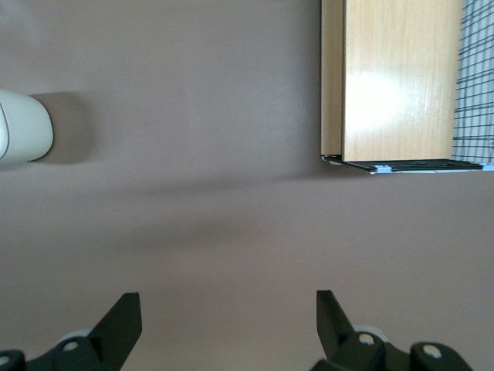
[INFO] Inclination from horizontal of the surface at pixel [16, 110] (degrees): 85
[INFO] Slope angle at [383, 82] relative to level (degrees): 2
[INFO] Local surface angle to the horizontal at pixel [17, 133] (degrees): 84
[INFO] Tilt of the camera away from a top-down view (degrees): 9
